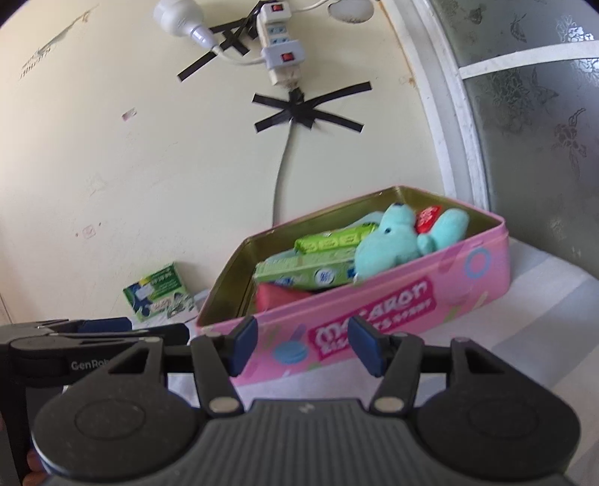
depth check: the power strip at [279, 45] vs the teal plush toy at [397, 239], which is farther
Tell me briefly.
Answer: The power strip.
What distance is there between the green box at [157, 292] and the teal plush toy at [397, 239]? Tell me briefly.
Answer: 44.4 centimeters or so.
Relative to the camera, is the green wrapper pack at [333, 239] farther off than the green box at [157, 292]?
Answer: no
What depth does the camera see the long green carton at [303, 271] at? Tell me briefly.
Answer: 30.8 centimeters from the camera.
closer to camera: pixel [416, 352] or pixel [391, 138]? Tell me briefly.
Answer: The nearer one is pixel [416, 352].
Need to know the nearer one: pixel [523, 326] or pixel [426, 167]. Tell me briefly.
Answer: The closer one is pixel [523, 326].
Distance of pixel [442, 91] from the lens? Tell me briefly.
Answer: Approximately 41.4 centimeters.
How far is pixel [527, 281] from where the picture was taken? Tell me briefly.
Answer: I'd estimate 20.9 centimeters.
